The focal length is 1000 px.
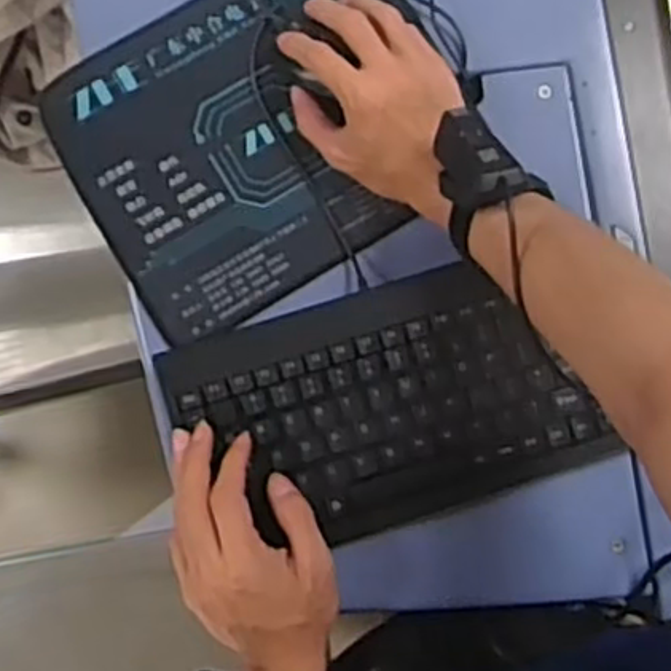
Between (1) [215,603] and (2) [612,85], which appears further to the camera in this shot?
(2) [612,85]

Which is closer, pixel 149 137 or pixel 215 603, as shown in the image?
pixel 215 603

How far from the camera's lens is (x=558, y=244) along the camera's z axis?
50.8cm

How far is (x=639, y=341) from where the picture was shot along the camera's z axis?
1.426ft

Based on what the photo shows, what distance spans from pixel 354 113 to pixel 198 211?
131mm

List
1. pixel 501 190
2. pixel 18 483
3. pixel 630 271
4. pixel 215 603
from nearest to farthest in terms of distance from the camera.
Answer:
pixel 630 271 < pixel 501 190 < pixel 215 603 < pixel 18 483

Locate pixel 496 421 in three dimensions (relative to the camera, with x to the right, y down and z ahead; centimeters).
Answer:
(10.2, 5.4, 62.4)

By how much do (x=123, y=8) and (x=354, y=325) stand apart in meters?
0.269

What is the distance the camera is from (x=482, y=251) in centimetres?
58.1

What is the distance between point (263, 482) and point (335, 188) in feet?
0.650

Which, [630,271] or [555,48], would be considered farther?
[555,48]

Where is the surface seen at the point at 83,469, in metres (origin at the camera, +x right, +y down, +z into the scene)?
(-0.395, 0.211, 1.621)

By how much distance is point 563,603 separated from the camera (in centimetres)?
63.9

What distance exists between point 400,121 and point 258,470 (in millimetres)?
231

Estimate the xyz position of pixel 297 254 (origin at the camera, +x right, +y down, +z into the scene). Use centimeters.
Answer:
(-2.5, -5.4, 66.3)

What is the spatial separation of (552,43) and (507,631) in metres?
0.392

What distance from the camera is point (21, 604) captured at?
931 millimetres

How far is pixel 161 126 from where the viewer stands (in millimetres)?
678

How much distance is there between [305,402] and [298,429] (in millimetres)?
17

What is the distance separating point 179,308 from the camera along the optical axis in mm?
664

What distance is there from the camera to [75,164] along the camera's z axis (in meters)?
0.675

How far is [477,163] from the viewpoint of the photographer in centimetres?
55.2

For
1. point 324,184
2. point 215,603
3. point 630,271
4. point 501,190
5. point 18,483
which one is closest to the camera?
point 630,271
